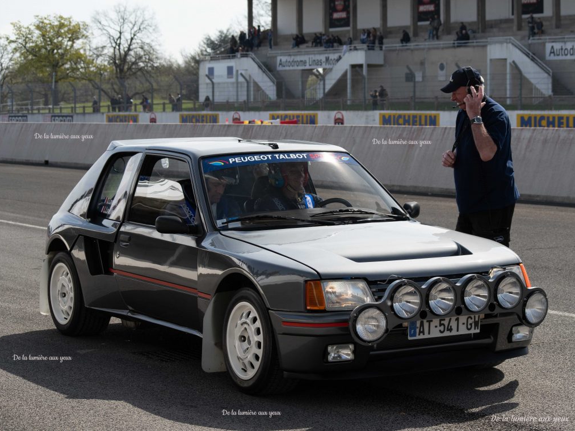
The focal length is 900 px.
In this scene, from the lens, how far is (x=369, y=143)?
1967cm

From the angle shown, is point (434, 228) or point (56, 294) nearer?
point (434, 228)

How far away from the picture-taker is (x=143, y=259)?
5.87m

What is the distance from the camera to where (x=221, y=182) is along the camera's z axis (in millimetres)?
5668

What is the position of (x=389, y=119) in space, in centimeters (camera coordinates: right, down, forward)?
(468, -444, 4153)

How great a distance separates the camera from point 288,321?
464 centimetres

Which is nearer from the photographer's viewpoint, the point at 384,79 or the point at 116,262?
the point at 116,262

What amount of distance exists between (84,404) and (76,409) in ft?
0.29

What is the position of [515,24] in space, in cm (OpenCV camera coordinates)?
(1379, -1154, 5444)

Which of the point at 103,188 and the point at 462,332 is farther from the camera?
the point at 103,188

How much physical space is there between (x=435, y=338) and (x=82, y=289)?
287 cm

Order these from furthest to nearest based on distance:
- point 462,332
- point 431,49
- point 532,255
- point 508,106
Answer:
1. point 431,49
2. point 508,106
3. point 532,255
4. point 462,332

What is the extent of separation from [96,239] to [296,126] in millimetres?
15776

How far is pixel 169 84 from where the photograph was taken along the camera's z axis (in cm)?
4884

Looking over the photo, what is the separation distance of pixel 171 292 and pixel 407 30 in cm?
5909

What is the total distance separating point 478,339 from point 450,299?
36 centimetres

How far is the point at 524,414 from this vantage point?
182 inches

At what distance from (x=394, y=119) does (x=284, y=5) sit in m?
33.0

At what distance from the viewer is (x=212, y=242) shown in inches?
209

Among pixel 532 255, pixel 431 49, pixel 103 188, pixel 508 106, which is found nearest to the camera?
pixel 103 188

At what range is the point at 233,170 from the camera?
5734mm

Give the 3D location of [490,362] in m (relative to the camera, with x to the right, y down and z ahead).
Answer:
(1.14, 0.83, 5.07)

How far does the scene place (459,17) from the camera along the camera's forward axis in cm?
5941
